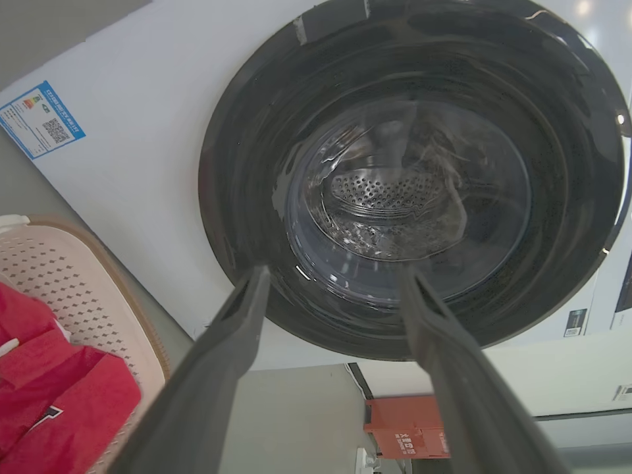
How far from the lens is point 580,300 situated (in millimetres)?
442

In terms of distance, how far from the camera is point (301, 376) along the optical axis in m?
1.016

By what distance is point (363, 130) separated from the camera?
0.354m

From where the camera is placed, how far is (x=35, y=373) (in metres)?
0.343

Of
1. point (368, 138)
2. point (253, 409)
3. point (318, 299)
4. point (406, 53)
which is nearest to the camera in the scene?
point (406, 53)

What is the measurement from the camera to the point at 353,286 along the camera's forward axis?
19.32 inches

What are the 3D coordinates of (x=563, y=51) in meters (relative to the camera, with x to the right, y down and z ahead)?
(0.203, -0.154, 0.239)

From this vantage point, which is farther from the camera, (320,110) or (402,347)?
(402,347)

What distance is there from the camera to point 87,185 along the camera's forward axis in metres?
0.431

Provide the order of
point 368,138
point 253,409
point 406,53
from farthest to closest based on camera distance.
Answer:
point 253,409
point 368,138
point 406,53

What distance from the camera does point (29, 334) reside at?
0.349m

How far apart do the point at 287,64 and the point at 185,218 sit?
0.850 feet

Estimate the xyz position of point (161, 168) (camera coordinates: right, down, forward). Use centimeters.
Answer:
(-18.9, -8.3, 39.7)

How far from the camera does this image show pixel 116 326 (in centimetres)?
41.0

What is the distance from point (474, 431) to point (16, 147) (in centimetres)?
58.1

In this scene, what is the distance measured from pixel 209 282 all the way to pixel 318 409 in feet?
2.539

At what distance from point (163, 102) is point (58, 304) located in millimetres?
281

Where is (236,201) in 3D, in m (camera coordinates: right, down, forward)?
(-0.096, -0.043, 0.388)

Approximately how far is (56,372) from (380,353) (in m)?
0.420

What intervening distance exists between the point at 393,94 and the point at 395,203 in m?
0.160

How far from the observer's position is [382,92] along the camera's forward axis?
0.988 feet

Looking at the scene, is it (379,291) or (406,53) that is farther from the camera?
(379,291)

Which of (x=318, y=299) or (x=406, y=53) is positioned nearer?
(x=406, y=53)
